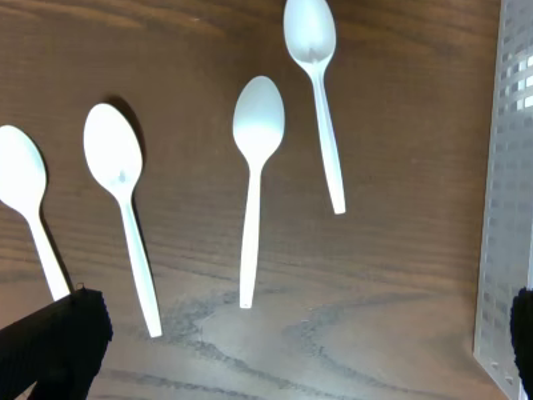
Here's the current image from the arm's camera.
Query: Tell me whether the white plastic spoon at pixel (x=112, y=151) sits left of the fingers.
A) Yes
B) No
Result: A
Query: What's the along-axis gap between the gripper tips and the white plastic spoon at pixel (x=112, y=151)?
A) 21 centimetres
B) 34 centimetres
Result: A
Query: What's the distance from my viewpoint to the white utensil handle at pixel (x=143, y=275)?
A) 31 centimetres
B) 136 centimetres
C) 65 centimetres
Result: A
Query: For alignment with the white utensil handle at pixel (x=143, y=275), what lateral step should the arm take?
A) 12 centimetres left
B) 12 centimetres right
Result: A
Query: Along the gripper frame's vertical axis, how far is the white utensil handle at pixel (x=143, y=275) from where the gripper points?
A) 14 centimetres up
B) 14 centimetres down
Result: B
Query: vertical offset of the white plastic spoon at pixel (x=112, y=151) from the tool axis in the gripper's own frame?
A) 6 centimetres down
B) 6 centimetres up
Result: A
